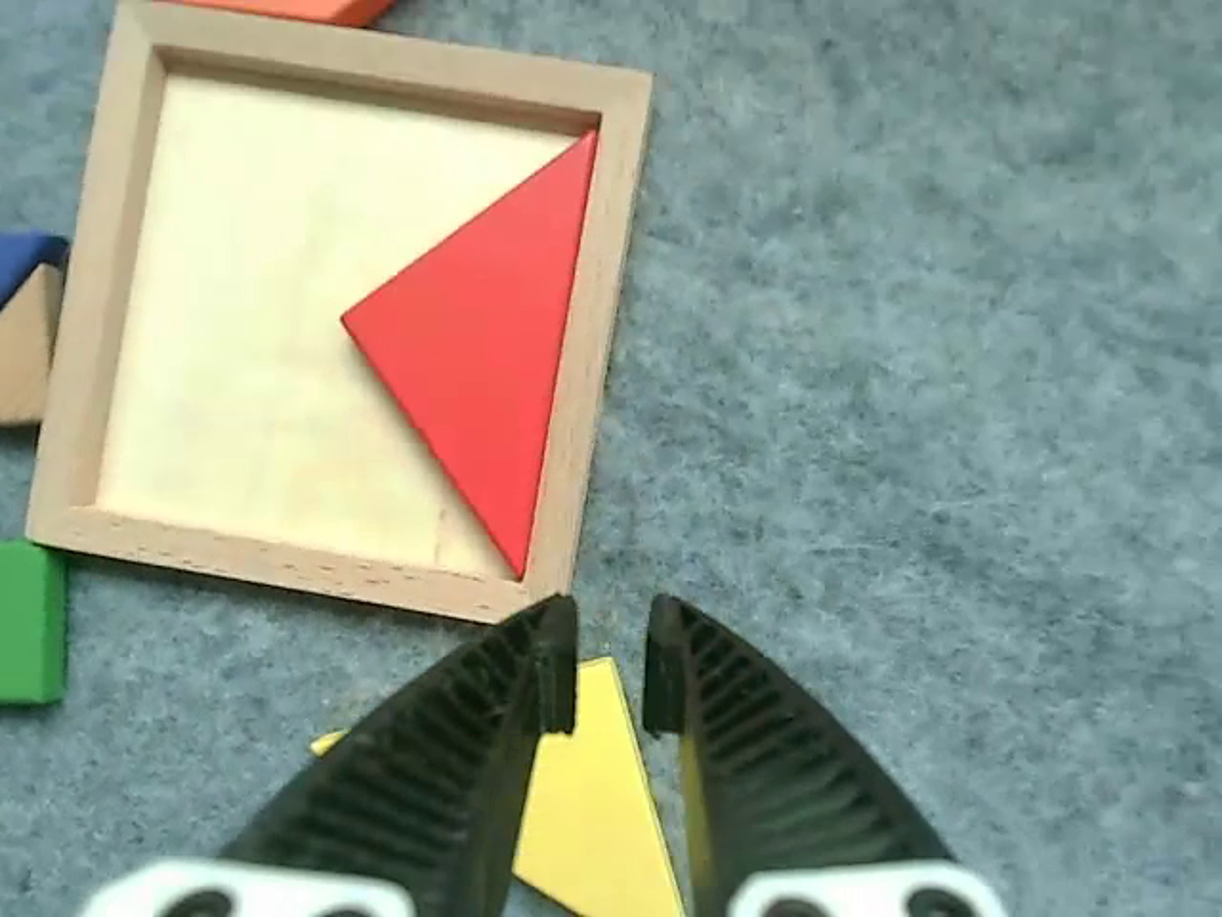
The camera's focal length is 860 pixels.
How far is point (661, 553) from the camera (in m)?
0.190
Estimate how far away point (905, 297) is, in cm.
18.9
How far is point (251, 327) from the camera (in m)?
0.196
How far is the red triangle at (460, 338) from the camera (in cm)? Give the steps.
Real span ≈ 4.7 cm
Edge pixels: (344, 319), (557, 354)
Apparent span = √((557 − 344)² + (354 − 319)²) = 216 px
Depth = focal length × real span / apparent span = 860 × 4.7 / 216 = 18.7 cm
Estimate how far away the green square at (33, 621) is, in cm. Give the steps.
Real span ≈ 3.4 cm
Edge pixels: (33, 545), (33, 702)
Apparent span = 702 − 545 = 157 px
Depth = focal length × real span / apparent span = 860 × 3.4 / 157 = 18.6 cm
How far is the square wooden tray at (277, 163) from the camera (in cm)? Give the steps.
Real span ≈ 12.1 cm
Edge pixels: (71, 264), (606, 354)
Apparent span = √((606 − 71)² + (354 − 264)²) = 543 px
Depth = focal length × real span / apparent span = 860 × 12.1 / 543 = 19.2 cm
